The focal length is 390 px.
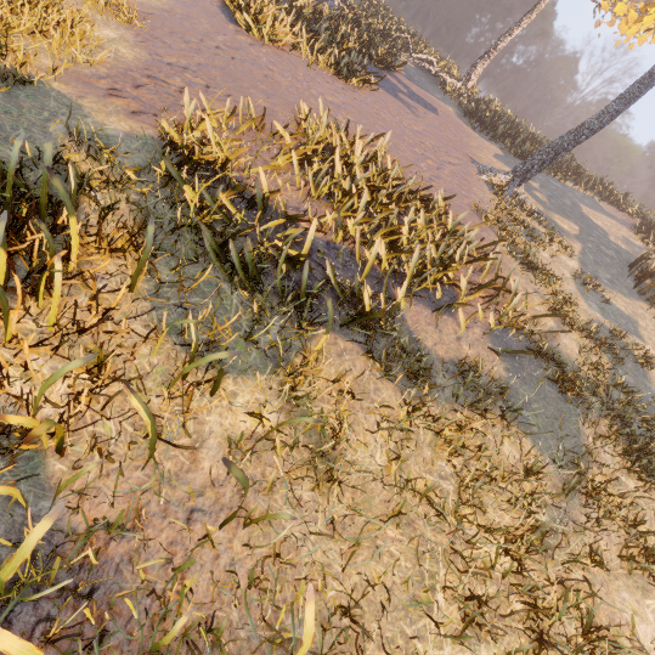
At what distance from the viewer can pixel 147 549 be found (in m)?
2.87

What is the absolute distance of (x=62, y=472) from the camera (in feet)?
9.38

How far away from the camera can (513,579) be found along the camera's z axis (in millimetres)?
4446

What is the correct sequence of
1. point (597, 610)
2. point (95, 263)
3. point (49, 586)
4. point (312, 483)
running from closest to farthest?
point (49, 586) → point (312, 483) → point (95, 263) → point (597, 610)

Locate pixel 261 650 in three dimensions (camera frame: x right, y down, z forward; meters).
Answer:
(-0.48, 2.32, 2.88)

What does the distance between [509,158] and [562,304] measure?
47.2 ft

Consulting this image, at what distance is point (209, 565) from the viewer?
3.02 meters

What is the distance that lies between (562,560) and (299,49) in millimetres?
15813

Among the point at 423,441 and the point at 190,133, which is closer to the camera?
the point at 423,441

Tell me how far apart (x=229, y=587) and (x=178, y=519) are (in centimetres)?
63

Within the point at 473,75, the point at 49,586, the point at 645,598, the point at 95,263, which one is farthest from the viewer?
the point at 473,75

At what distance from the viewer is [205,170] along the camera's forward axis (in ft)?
20.1

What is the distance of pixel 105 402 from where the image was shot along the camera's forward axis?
3300 mm

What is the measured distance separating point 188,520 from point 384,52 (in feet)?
82.1

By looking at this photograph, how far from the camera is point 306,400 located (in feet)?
14.7

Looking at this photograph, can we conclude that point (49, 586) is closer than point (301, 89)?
Yes

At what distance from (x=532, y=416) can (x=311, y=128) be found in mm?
7729

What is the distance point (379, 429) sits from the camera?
437 cm

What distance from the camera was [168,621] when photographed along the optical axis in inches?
106

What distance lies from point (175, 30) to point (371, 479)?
11.9 metres

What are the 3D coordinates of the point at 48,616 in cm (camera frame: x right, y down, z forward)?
(-172, 177, 240)

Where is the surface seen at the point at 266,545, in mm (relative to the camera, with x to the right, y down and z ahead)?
(-481, 1691, 3098)

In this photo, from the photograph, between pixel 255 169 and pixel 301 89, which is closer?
pixel 255 169
